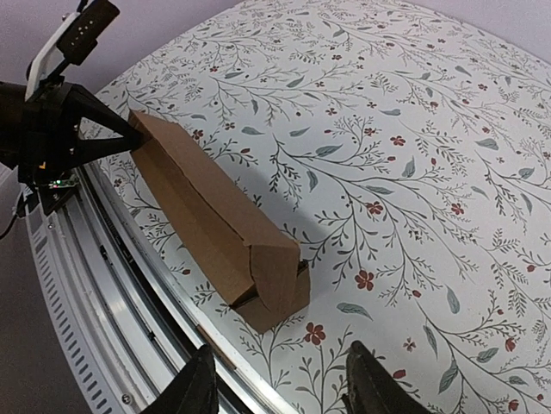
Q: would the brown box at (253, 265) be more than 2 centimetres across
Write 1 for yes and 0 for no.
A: 1
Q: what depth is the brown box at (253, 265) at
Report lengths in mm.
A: 152 millimetres
